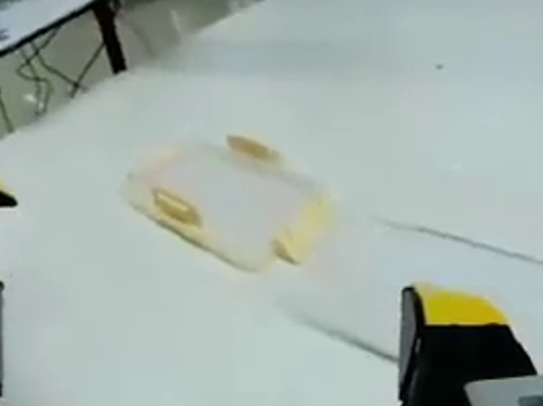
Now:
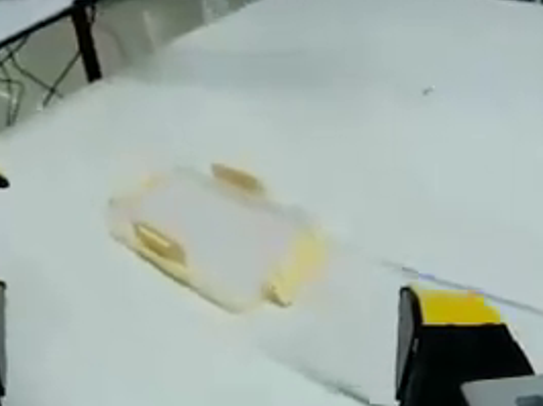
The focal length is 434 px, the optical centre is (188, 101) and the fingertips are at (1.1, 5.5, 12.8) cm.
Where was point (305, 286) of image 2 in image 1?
[314, 247]
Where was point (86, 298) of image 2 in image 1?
[104, 263]
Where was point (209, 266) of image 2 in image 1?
[224, 229]
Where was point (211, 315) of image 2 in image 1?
[224, 274]
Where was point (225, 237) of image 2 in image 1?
[240, 204]
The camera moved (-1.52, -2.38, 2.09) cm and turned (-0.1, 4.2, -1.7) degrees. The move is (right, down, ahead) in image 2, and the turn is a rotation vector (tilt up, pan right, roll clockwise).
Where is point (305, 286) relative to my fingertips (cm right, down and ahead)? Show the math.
Same point in image 1: (314, 247)
Lens distortion: too large to triangulate
Depth ≈ 28.3 cm
Right of the camera ≈ 8.4 cm
Down from the camera ≈ 13.3 cm
Offset = (right, down, depth) − fingertips = (8.4, 13.3, 28.3) − (1.1, 5.5, 12.8) = (7.3, 7.8, 15.5) cm
Between the fingers? no
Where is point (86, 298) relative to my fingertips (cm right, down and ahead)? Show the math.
Same point in image 1: (104, 263)
Lens distortion: too large to triangulate
Depth ≈ 30.4 cm
Right of the camera ≈ -7.9 cm
Down from the camera ≈ 15.3 cm
Offset = (right, down, depth) − fingertips = (-7.9, 15.3, 30.4) − (1.1, 5.5, 12.8) = (-9.0, 9.8, 17.6) cm
Between the fingers? no
